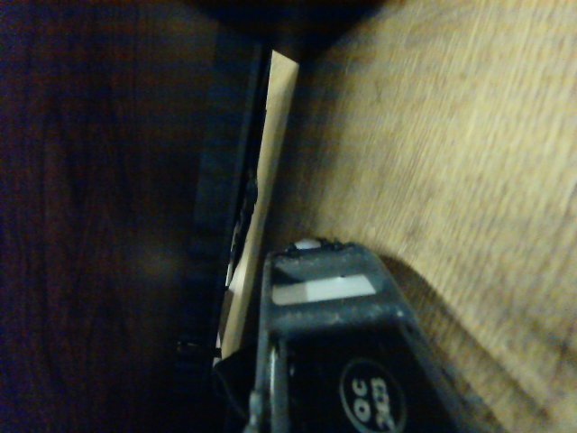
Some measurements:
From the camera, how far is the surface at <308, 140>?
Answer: 20.9 cm, roughly.
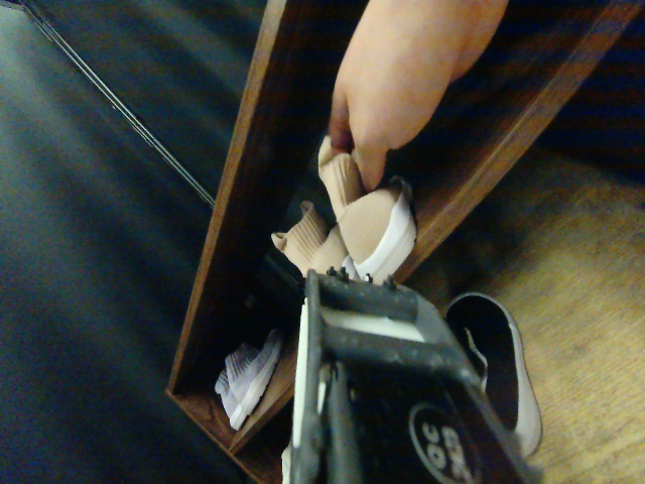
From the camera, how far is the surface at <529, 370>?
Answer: 19.1 cm, roughly.
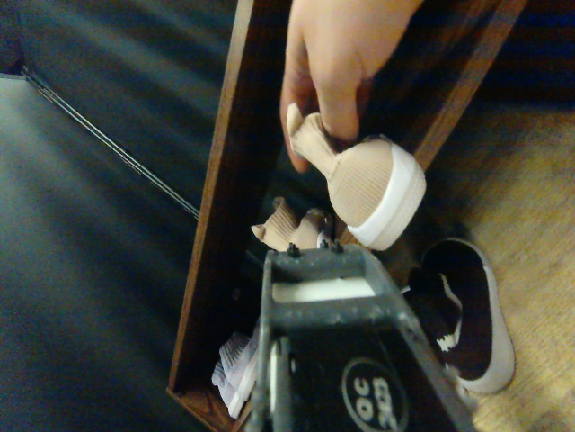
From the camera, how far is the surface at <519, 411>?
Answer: 13.5 cm, roughly.
